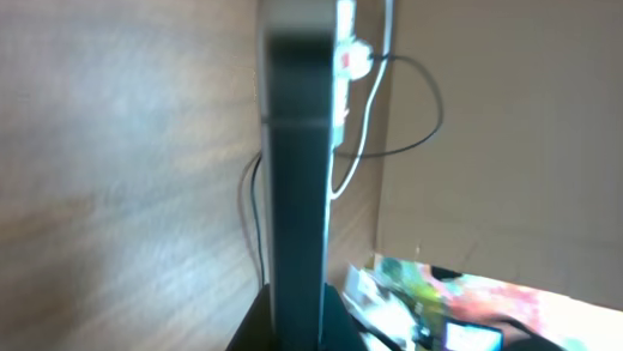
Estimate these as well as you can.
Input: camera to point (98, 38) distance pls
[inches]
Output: 9.3 inches.
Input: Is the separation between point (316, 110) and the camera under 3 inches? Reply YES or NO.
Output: YES.
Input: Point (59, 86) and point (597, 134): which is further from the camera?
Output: Point (597, 134).
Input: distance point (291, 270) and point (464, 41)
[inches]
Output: 35.2 inches.
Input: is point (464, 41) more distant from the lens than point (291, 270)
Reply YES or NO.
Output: YES.
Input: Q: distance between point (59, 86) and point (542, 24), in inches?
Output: 33.6 inches.
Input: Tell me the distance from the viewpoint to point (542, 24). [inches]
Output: 30.3 inches.
